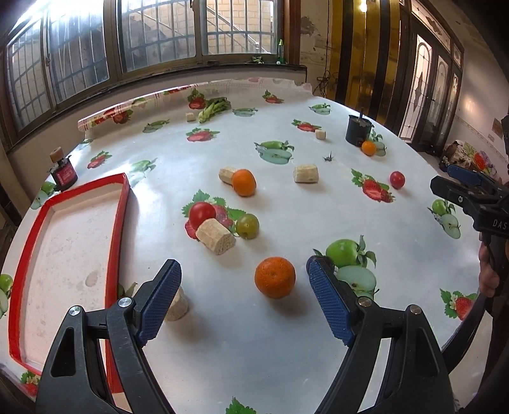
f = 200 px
Q: How wide is the orange near column 274, row 275 where the fingers would close on it? Reply in plain English.
A: The orange near column 274, row 275: about 1.4 in.
Q: Need depth of the orange near column 274, row 275 from the camera. Reply in plain English.
A: Around 6.0 in.
